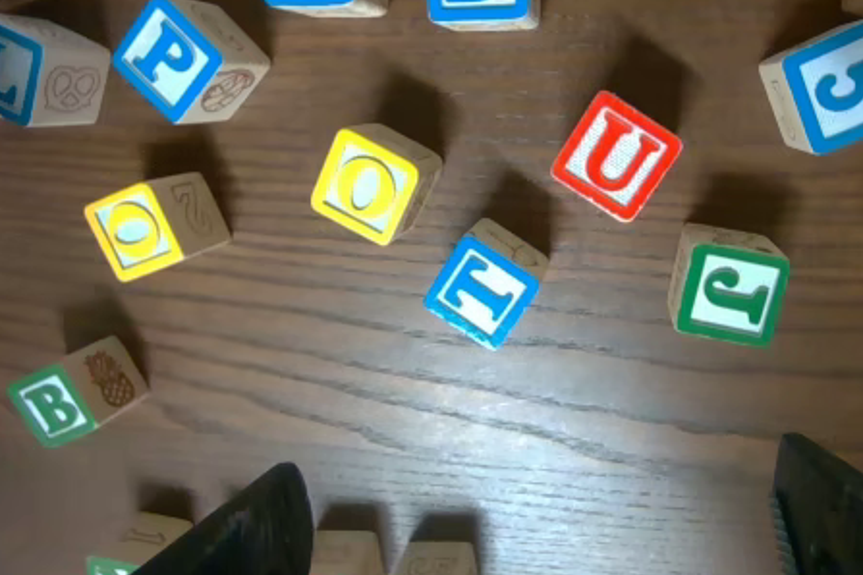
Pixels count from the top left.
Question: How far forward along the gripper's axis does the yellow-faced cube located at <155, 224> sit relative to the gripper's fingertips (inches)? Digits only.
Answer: 5.2

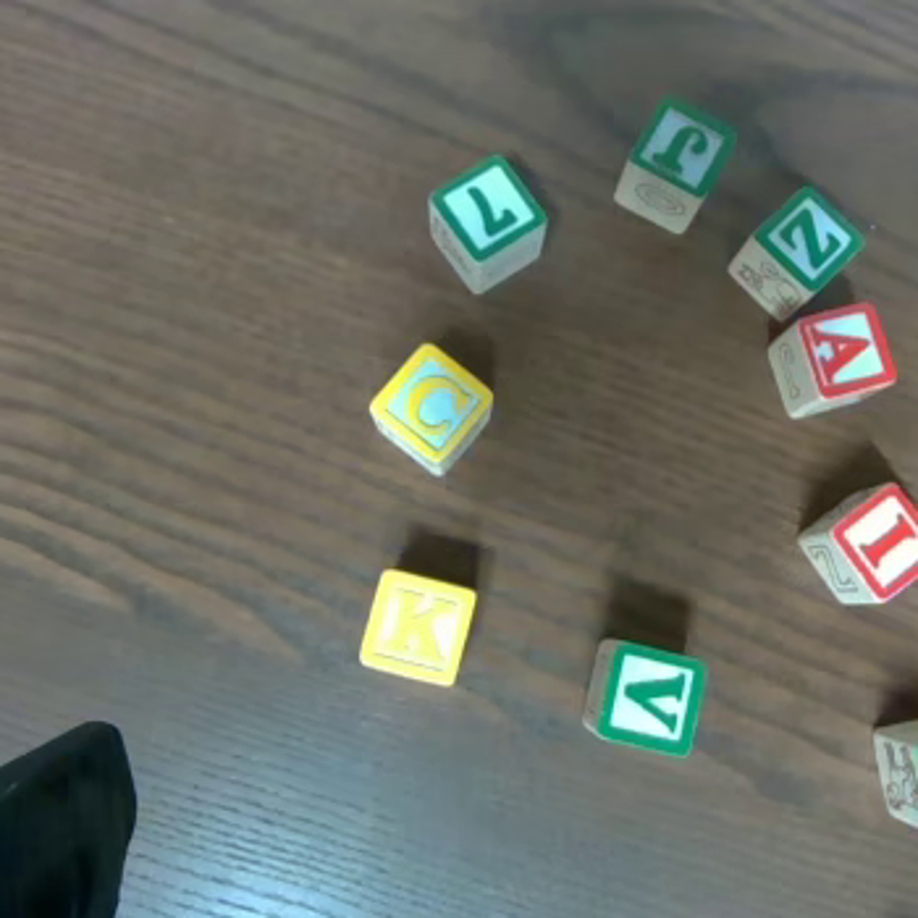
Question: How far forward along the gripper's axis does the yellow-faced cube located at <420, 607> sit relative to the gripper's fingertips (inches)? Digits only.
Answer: 5.8

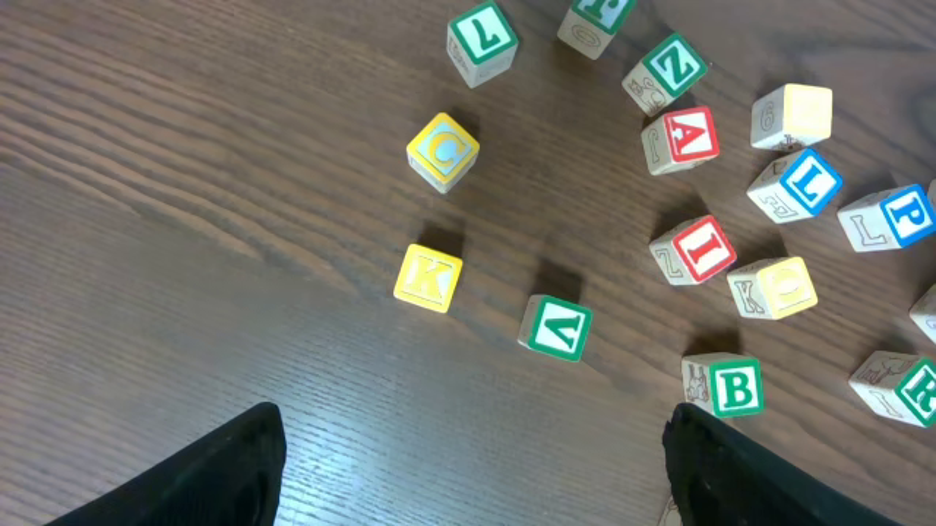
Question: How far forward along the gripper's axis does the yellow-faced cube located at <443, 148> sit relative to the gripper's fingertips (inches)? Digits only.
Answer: 7.4

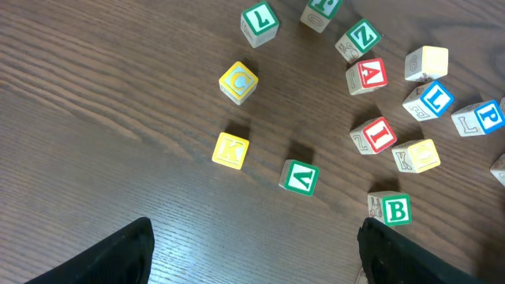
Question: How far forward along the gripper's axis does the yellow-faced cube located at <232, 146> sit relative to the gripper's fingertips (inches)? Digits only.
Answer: 6.1

